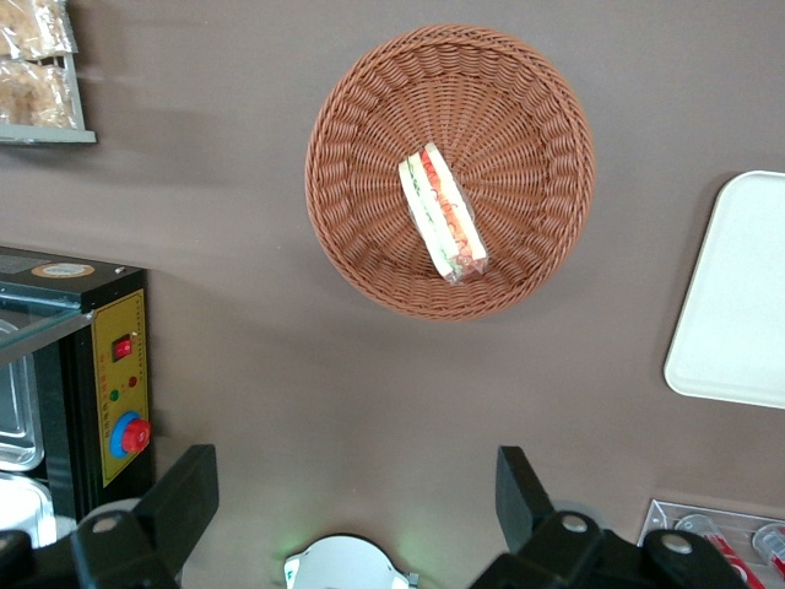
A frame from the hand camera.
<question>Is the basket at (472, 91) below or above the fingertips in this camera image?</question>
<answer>Above.</answer>
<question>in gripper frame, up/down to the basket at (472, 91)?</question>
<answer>213 millimeters up.</answer>
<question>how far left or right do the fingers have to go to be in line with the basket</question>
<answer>95 millimeters to the right.</answer>
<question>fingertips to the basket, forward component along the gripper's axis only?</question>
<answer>~374 millimeters.</answer>
